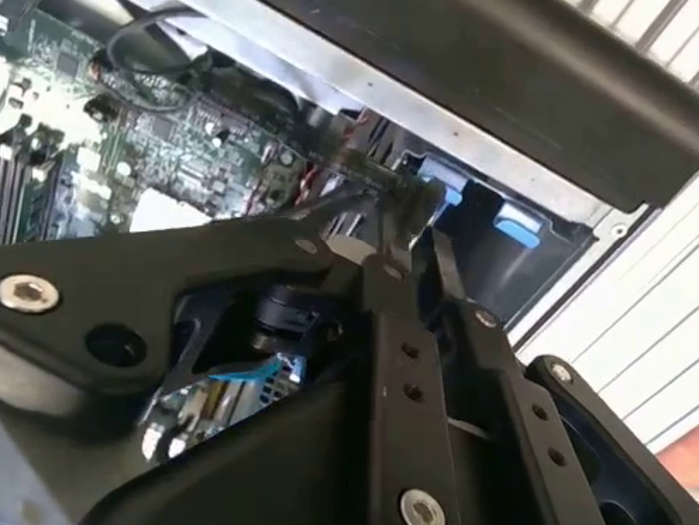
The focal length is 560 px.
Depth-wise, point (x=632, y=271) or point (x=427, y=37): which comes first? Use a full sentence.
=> Between point (x=632, y=271) and point (x=427, y=37), the one that comes first in depth is point (x=427, y=37).
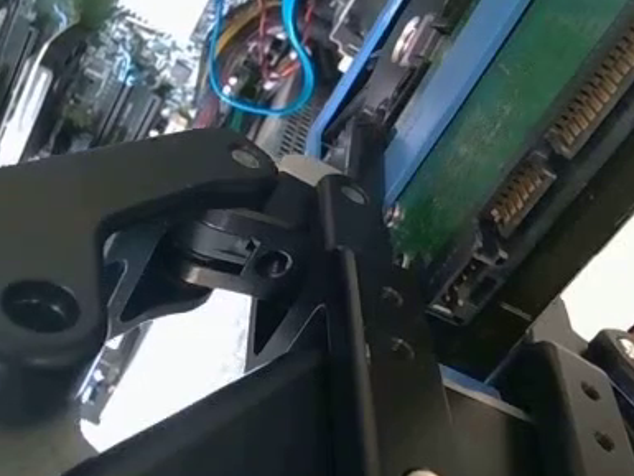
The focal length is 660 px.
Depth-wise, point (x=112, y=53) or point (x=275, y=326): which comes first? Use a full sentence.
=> Between point (x=112, y=53) and point (x=275, y=326), the one that comes first in depth is point (x=275, y=326).
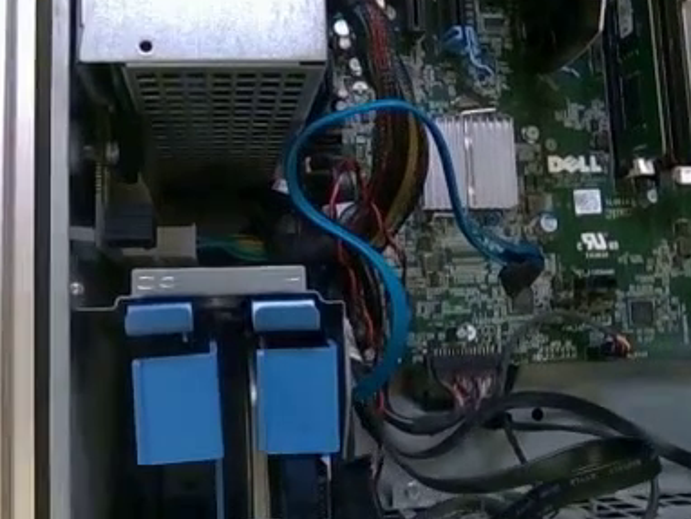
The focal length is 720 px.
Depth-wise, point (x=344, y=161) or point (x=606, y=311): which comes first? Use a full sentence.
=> Between point (x=344, y=161) and point (x=606, y=311), the one that comes first in depth is point (x=344, y=161).
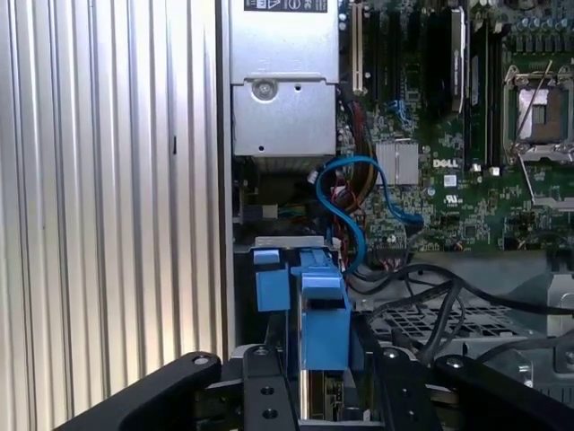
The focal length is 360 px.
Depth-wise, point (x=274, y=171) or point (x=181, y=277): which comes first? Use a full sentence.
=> Between point (x=274, y=171) and point (x=181, y=277), the one that comes first in depth is point (x=274, y=171).
